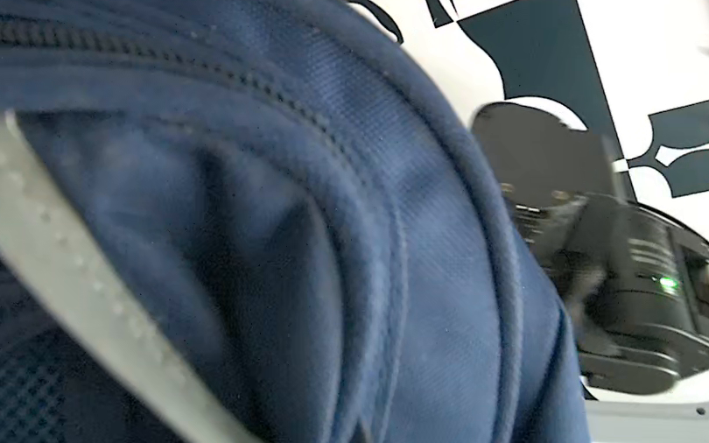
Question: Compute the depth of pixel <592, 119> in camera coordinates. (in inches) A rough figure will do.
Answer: around 28 in

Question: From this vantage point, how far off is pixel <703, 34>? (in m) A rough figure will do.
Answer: around 0.65 m

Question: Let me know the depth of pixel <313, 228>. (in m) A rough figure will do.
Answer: around 0.08 m

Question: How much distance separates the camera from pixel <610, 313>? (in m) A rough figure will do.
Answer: around 0.29 m

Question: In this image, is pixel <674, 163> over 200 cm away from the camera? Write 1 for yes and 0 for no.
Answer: 0

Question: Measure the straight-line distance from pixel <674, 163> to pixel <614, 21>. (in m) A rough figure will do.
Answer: around 0.17 m

